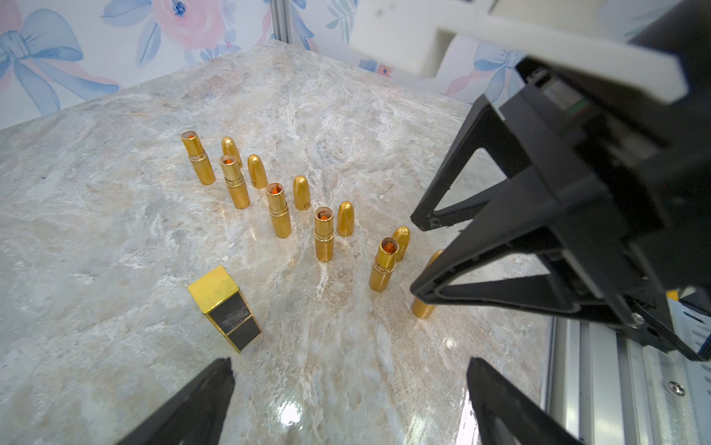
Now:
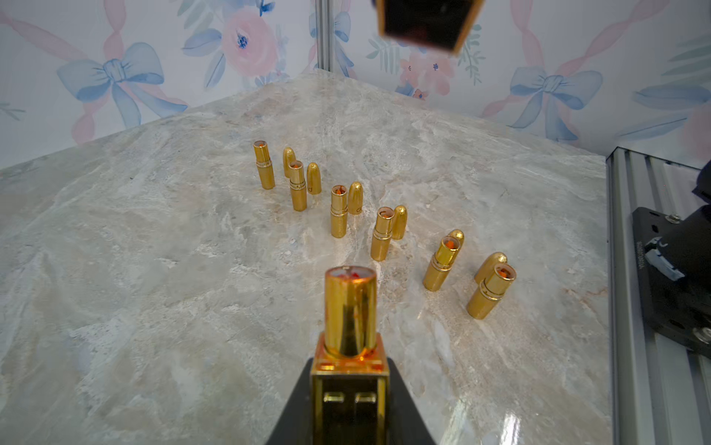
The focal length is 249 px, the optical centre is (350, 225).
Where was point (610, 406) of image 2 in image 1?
[541, 398]
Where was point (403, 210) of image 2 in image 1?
[349, 207]
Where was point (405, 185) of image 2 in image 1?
[359, 174]
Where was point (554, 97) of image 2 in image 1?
[516, 74]
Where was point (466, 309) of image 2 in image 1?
[411, 308]
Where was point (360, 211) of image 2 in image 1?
[309, 206]
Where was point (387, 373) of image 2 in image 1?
on the gripper
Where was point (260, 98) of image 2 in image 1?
[205, 75]
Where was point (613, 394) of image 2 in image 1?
[545, 386]
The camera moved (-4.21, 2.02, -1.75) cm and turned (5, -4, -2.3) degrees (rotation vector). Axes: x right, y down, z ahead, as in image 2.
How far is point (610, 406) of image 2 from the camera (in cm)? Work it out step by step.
In image 1: (541, 398)
Lens distortion: small, but non-square pixels can throw off triangulation
Estimated depth ≈ 19.1 cm
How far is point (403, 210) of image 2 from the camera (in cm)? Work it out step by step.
In image 1: (349, 207)
Lens distortion: small
Corrected for the turn = (349, 207) rotated by (-5, 4, 2.3) degrees = (367, 229)
Shift in x = 367 - 403 = -36 px
Pixels from centre = 367 - 350 = 17 px
Depth = (focal length * move right - pixels from centre * move ahead) / shift = (249 * (-4.21) - 17 * (-1.75)) / (-36) = (-1048.29 - (-29.75)) / (-36) = -1018.54 / (-36) = 28.3 cm
